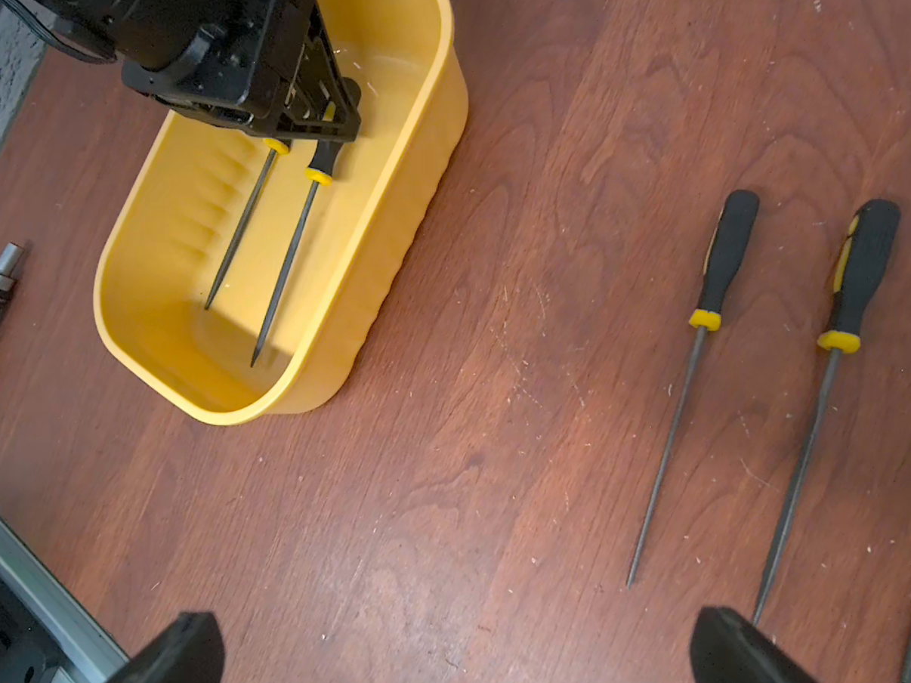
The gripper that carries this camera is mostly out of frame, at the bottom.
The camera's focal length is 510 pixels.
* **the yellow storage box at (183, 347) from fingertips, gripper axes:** left 7.2 in, then down 2.2 in, then forward 9.3 in
